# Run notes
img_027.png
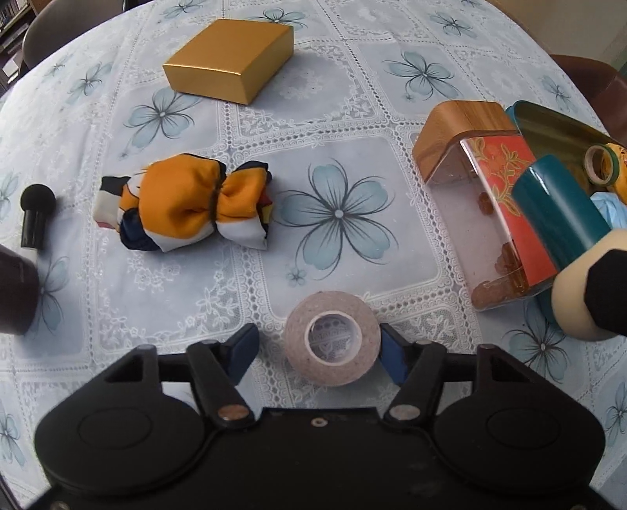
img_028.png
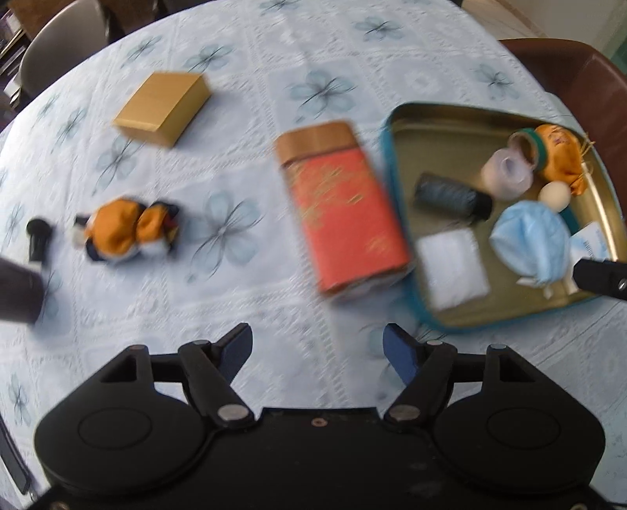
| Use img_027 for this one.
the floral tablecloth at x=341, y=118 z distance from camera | 216 mm |
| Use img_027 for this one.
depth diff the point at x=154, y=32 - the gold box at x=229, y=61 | 76 mm |
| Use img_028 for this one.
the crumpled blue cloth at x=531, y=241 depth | 211 mm |
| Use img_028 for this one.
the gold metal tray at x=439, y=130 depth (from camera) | 269 mm |
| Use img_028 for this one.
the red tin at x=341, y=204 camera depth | 185 mm |
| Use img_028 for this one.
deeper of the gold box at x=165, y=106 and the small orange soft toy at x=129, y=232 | the gold box |
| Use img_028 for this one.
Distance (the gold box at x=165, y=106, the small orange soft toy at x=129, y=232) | 143 mm |
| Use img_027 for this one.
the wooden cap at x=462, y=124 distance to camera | 143 mm |
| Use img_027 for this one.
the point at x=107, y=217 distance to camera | 147 mm |
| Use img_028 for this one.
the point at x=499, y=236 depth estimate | 220 mm |
